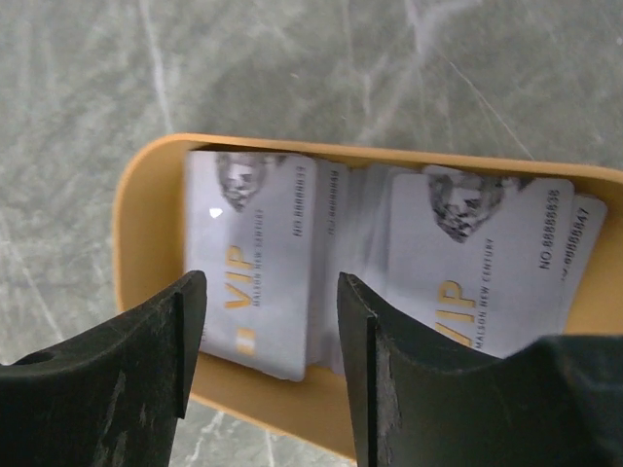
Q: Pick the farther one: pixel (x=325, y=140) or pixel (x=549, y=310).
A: Pixel (x=325, y=140)
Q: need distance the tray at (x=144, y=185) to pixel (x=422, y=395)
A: 14.1 cm
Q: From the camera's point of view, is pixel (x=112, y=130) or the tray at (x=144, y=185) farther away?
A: Pixel (x=112, y=130)
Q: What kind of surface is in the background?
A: It is a grey, marble-like surface with pale veins.
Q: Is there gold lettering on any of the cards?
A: Yes, it reads VIP.
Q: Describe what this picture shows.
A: Two black gripper fingers reach over an orange-tan tray holding silvery-white VIP cards with printed numbers.
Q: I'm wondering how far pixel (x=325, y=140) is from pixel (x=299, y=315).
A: 6.9 cm
